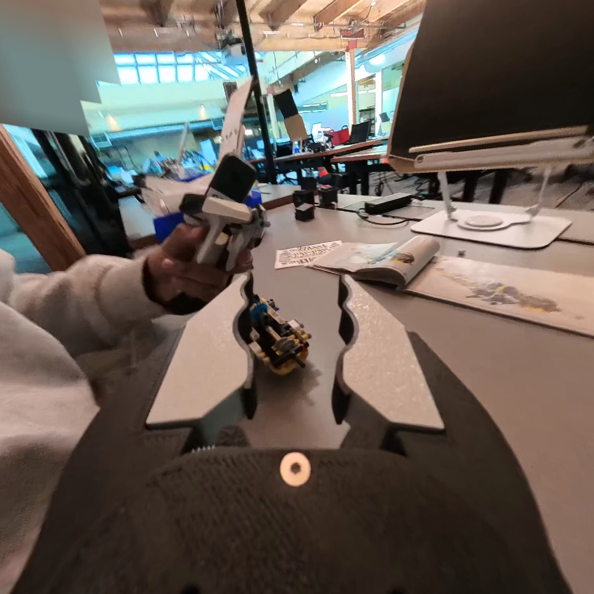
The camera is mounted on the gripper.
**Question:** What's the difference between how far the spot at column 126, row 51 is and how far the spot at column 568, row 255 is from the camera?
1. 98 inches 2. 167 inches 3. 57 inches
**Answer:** 2

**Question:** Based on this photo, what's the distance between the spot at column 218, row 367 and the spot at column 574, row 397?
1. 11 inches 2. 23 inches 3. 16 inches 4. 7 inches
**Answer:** 1

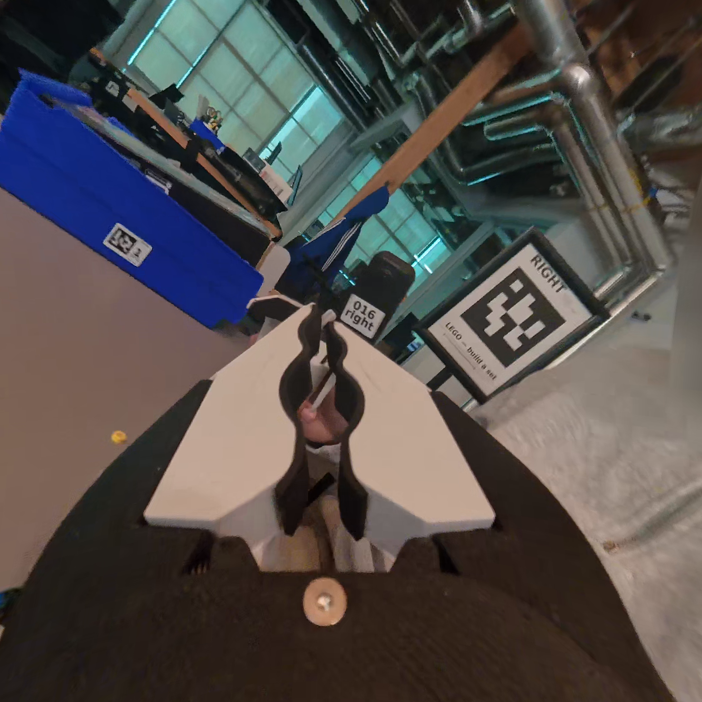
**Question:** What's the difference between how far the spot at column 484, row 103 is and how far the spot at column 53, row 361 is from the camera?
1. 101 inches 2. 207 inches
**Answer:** 1

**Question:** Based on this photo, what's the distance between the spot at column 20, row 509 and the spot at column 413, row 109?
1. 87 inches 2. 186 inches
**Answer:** 2

